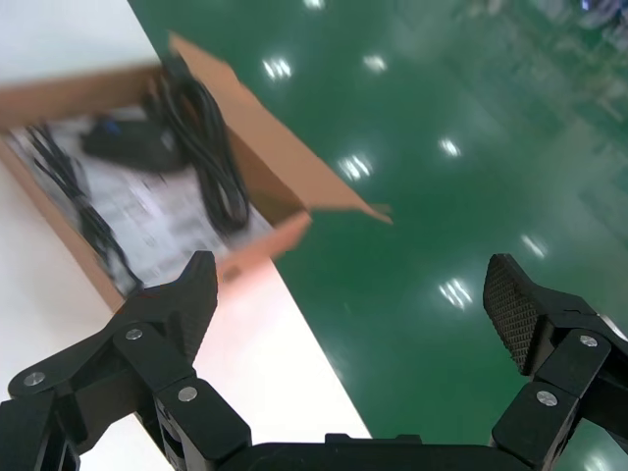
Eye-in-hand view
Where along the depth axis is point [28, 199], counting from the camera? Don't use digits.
Thirty-nine centimetres.
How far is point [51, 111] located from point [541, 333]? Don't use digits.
Forty-five centimetres.
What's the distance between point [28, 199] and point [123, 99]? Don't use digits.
Thirteen centimetres.
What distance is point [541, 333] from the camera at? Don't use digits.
Twelve centimetres.
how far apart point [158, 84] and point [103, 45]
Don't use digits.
Seventeen centimetres.
